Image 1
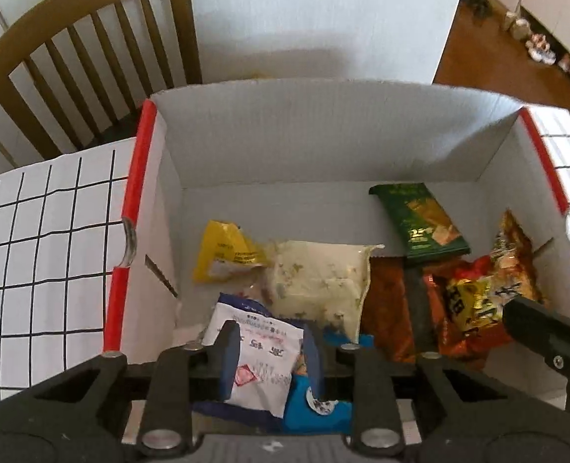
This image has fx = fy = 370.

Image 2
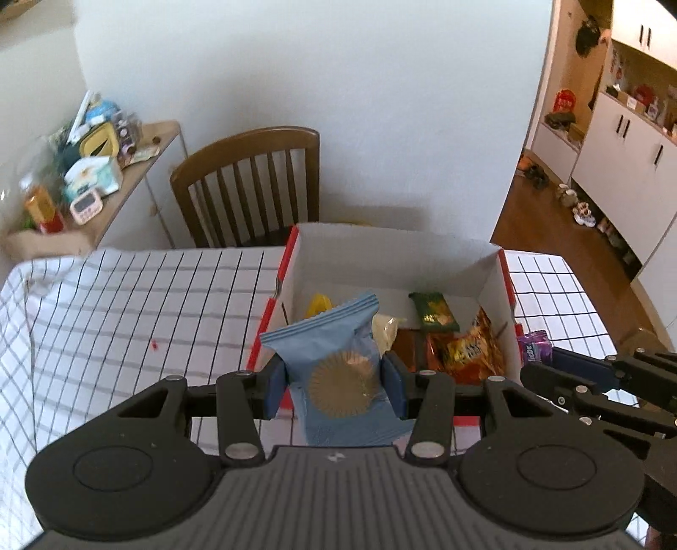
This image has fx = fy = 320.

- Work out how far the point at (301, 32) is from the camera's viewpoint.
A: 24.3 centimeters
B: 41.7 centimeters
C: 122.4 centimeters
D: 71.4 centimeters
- D
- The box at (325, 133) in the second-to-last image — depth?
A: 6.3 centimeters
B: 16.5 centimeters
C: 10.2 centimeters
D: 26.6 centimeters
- D
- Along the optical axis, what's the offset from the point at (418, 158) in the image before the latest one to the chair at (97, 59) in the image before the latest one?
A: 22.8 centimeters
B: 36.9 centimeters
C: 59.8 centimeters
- B
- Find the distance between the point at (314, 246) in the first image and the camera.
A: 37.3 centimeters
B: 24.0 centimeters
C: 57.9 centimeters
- B
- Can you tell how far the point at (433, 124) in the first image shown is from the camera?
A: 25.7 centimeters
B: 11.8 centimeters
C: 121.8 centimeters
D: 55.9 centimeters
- A
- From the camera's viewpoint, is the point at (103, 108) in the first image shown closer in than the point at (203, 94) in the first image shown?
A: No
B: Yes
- A
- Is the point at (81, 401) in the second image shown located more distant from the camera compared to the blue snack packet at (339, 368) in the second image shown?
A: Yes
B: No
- A
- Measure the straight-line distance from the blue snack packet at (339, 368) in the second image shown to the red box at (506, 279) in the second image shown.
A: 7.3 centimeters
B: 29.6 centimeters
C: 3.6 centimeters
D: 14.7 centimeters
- B
